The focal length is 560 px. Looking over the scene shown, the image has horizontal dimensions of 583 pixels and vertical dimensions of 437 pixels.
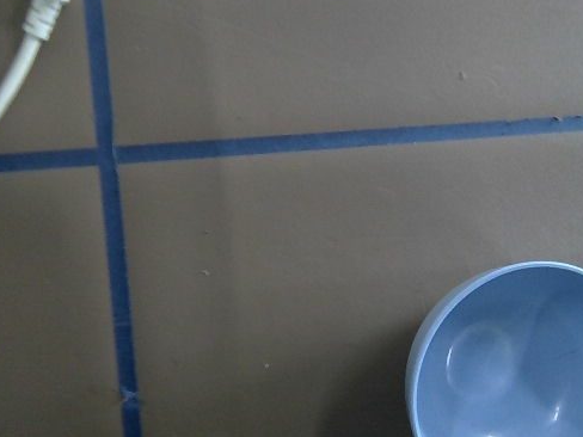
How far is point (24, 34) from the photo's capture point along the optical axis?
0.30m

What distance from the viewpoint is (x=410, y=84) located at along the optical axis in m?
0.33

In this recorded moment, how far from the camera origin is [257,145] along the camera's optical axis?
0.32 metres

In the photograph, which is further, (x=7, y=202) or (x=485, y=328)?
(x=485, y=328)

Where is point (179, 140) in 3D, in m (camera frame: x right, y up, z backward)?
(-0.062, 0.043, -0.312)

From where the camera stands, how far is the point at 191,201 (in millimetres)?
312

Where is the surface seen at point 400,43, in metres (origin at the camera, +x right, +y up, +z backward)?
(0.064, 0.102, -0.326)

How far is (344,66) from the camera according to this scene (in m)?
0.32

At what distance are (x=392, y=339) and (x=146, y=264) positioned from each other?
148 mm

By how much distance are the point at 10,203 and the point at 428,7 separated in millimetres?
259

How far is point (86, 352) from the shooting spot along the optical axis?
306 millimetres

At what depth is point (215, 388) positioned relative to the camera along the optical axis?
31.4cm

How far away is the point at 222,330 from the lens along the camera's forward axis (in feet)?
1.03

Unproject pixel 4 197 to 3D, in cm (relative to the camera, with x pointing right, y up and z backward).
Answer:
(-15.3, 1.1, -30.1)

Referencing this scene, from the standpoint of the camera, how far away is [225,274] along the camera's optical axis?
1.032 ft

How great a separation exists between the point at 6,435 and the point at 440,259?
261 millimetres

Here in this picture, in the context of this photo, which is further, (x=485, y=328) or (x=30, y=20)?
(x=485, y=328)

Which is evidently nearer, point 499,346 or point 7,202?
point 7,202

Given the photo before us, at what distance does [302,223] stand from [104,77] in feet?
0.44

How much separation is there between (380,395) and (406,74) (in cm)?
19.0

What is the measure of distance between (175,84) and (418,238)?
165mm
